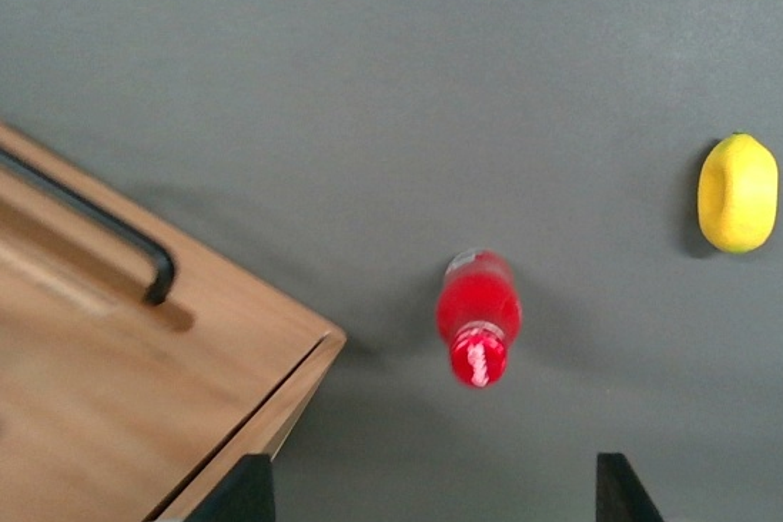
The length of the yellow lemon is about 3.4 inches.
The yellow lemon is roughly 2.1 inches across.
The distance from the camera to the bottle is 11.2 inches.
Measured from the camera, the yellow lemon is 14.9 inches away.
